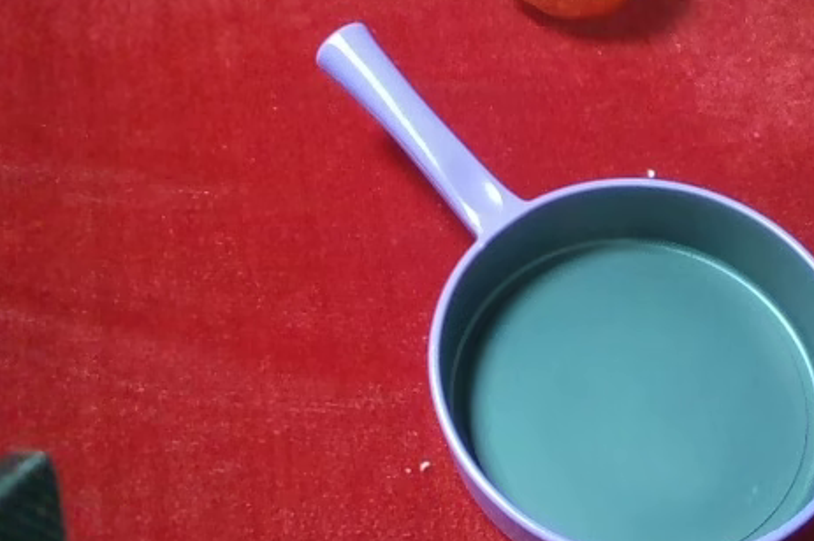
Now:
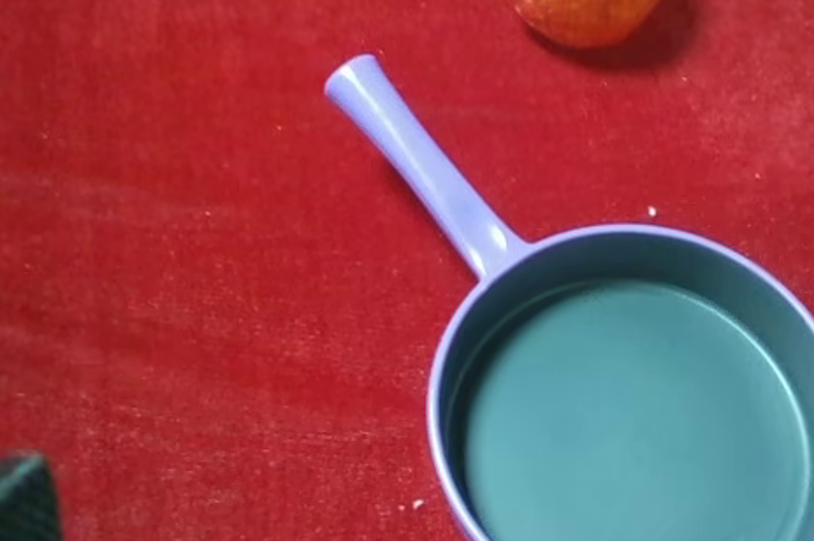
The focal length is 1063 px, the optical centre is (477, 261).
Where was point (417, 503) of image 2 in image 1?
[424, 465]
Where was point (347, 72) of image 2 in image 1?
[337, 41]
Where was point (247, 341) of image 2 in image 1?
[248, 314]
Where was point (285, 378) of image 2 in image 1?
[288, 348]
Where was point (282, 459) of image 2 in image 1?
[286, 427]
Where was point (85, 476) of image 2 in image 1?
on the gripper
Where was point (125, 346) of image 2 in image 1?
[127, 324]
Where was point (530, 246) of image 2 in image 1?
[527, 203]
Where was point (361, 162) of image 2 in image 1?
[358, 138]
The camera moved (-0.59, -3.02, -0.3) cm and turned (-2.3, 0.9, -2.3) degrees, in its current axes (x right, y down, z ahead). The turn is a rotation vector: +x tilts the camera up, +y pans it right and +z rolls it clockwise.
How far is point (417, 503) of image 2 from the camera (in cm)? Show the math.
In image 1: (424, 465)
Lens distortion: small
Without the rotation = (424, 465) rotated by (2.3, -0.9, 2.3) degrees = (400, 419)
Parallax in y = 419 - 503 = -84 px
Pixels from centre = 419 - 261 = 158 px
Depth = (focal length * move down - pixels from centre * move ahead) / parallax = (1063 * (-3.02) - 158 * (-0.3)) / (-84) = (-3210.26 - (-47.4)) / (-84) = -3162.86 / (-84) = 37.7 cm
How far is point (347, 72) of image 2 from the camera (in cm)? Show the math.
In image 1: (337, 41)
Lens distortion: small
Without the rotation = (337, 41) rotated by (2.3, -0.9, 2.3) degrees = (329, -10)
Parallax in y = -10 - 72 = -82 px
Pixels from centre = -10 - 261 = -271 px
Depth = (focal length * move down - pixels from centre * move ahead) / parallax = (1063 * (-3.02) - (-271) * (-0.3)) / (-82) = (-3210.26 - 81.3) / (-82) = -3291.56 / (-82) = 40.1 cm
